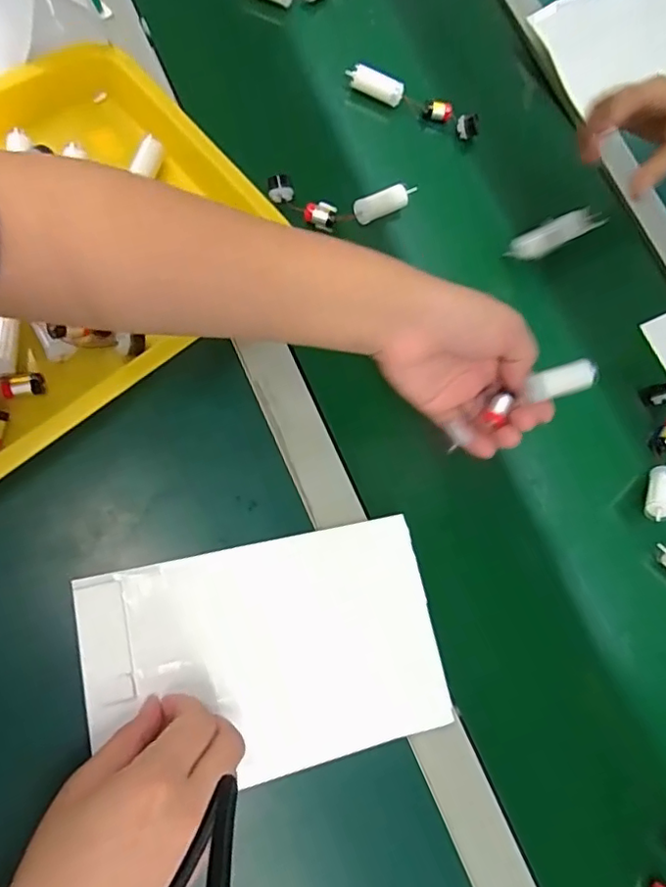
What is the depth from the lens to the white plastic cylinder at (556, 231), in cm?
50.1
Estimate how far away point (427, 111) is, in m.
0.546
